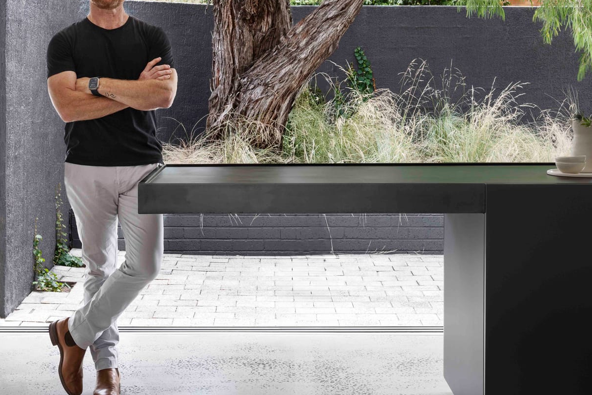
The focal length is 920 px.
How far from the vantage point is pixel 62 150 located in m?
5.36

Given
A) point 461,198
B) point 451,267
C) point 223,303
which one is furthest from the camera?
point 223,303

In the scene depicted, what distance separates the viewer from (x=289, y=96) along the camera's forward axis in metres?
5.30

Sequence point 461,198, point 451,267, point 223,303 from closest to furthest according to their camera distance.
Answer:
point 461,198, point 451,267, point 223,303

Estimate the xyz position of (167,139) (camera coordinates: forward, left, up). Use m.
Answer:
(5.13, 0.71, 0.32)

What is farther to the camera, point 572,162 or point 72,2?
point 72,2

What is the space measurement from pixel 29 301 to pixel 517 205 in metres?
3.01

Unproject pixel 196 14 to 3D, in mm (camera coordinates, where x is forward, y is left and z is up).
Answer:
(5296, 569, 1054)

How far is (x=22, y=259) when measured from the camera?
187 inches

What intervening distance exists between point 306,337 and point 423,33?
80.8 inches

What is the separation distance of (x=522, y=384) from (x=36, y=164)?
312cm

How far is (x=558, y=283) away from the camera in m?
2.63

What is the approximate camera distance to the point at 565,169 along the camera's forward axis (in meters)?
2.88

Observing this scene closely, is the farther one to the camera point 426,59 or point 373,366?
point 426,59

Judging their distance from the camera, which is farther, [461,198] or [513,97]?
[513,97]

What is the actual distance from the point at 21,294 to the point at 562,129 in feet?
9.89

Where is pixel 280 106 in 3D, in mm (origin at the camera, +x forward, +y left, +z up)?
(5261, 88, 522)

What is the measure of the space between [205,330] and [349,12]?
2.13m

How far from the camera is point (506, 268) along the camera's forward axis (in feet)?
8.60

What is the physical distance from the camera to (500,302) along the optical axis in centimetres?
264

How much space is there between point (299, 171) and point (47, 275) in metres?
2.42

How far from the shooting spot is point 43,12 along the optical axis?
4948 mm

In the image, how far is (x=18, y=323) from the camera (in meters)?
4.42
